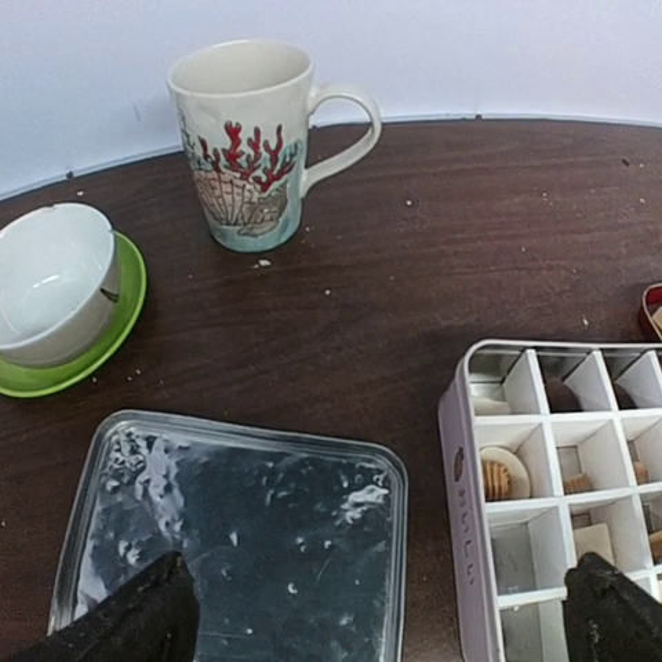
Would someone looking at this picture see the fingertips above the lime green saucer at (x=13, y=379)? no
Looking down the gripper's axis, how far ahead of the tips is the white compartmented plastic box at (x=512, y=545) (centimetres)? 11.0
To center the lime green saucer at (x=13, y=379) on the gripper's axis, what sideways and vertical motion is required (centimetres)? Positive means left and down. 24.5, 3.6
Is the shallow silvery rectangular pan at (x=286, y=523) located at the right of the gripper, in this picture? no
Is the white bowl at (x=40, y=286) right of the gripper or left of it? left
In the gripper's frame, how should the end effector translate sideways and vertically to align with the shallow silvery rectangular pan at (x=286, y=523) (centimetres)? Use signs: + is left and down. 5.1, 10.1
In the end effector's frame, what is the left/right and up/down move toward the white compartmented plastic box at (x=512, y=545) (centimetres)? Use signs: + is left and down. -7.6, 11.7
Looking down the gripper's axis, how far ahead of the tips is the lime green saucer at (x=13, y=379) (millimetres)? 148
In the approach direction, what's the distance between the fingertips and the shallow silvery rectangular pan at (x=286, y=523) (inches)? 4.5
